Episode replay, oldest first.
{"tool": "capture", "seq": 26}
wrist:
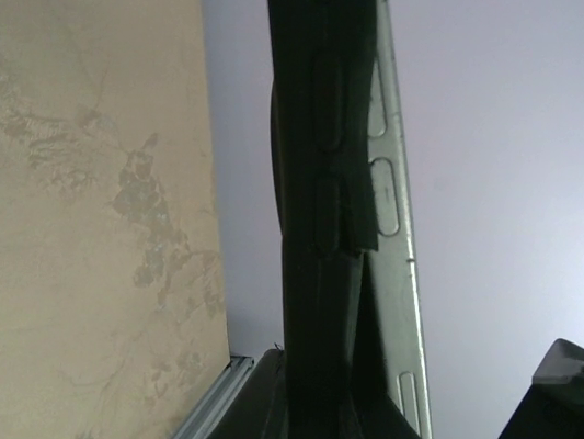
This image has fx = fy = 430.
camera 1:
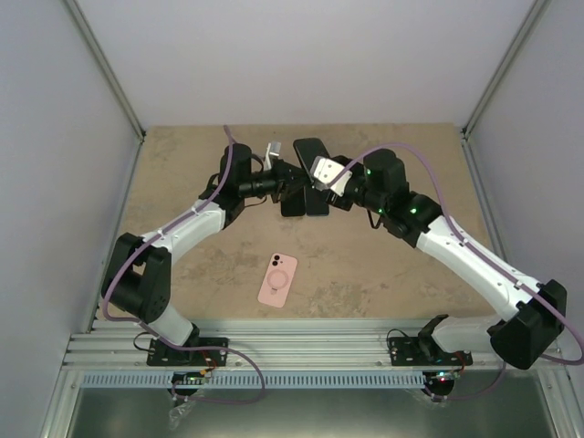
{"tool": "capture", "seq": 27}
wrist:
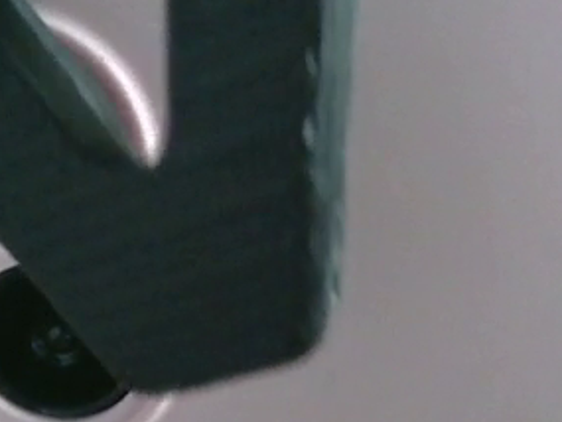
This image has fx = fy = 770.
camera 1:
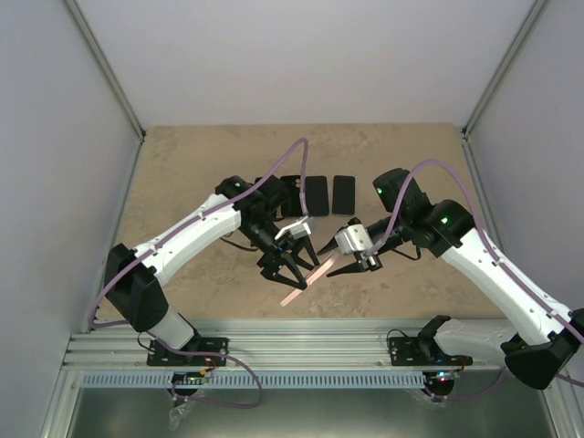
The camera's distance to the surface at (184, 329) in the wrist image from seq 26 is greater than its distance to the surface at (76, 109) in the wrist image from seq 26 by 18.1 centimeters.
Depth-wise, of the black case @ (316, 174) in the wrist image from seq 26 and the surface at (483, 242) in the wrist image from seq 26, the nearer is the black case @ (316, 174) in the wrist image from seq 26.
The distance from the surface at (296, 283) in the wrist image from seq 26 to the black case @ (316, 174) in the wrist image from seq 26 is 1.7 centimeters.
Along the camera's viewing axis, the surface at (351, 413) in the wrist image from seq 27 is 6.8 centimeters out.
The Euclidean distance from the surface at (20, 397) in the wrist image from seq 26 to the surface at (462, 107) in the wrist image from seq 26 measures 62.3 centimeters.
